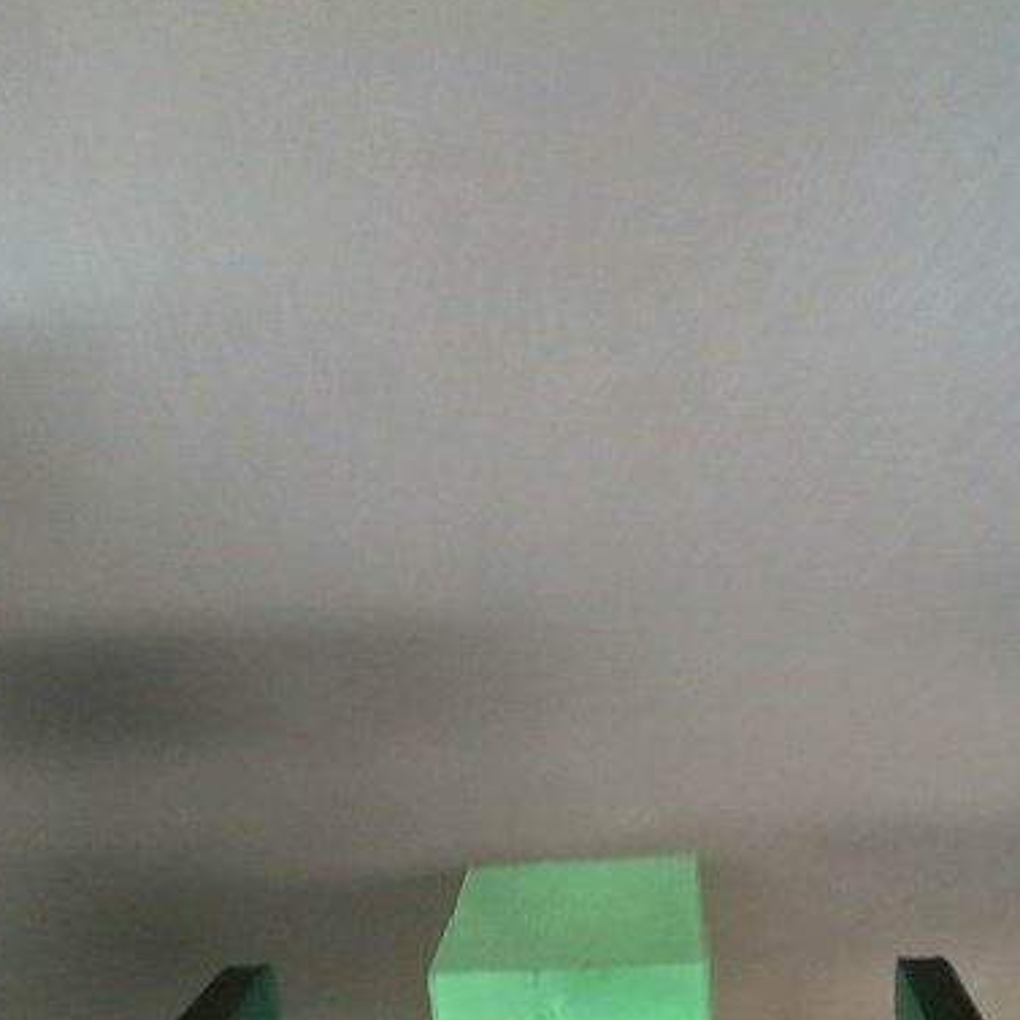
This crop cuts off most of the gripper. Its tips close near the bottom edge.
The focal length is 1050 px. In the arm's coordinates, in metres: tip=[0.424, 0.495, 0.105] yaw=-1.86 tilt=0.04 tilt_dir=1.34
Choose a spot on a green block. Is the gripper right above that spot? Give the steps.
Green block: at (566, 983)
Going straight down, the gripper lands at: (632, 778)
Offset right in the picture ~ -0.011 m
Offset up in the picture ~ -0.024 m
Picture right, in the arm's axes = (cos(yaw), sin(yaw)) = (cos(-1.86), sin(-1.86)) = (-0.285, -0.958)
Picture up, in the arm's axes = (-sin(yaw), cos(yaw)) = (0.958, -0.285)
Move = offset right * picture right + offset up * picture up = -0.011 * (-0.285, -0.958) + (-0.024) * (0.958, -0.285) = (-0.020, 0.017) m
Goal = tip + move = (0.424, 0.495) + (-0.020, 0.017) = (0.404, 0.512) m
Distance to move = sqrt((-0.020)**2 + 0.017**2) = 0.026 m
Lined up (within 0.02 m)? 0.026 >= 0.02, so no
